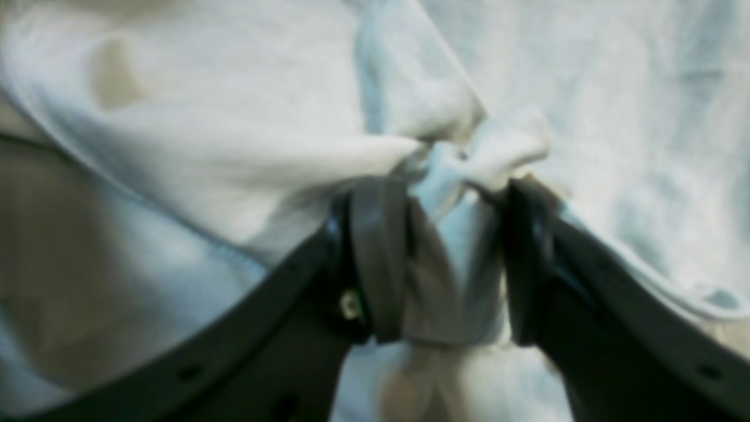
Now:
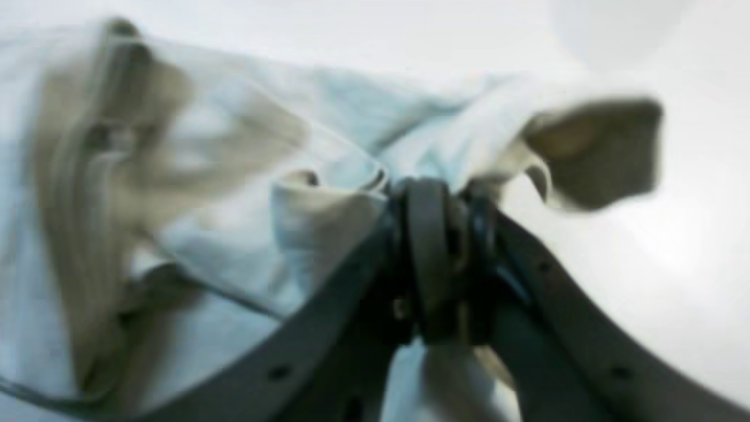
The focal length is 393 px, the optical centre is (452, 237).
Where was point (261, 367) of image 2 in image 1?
on the gripper
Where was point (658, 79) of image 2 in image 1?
out of view
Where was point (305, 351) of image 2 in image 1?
on the gripper
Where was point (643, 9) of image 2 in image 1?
out of view
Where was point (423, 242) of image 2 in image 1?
moved
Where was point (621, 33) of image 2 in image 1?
out of view
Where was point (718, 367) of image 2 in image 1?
out of view
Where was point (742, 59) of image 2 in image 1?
out of view
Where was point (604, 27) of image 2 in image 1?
out of view
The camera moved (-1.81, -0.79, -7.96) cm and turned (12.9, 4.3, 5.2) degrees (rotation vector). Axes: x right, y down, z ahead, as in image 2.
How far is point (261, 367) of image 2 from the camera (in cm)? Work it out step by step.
Same point in image 1: it moves with the camera, so can't triangulate
Depth by eye ≈ 5.8 cm
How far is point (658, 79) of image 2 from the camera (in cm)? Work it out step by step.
Same point in image 1: out of view, so can't triangulate
Depth by eye ≈ 23.4 cm
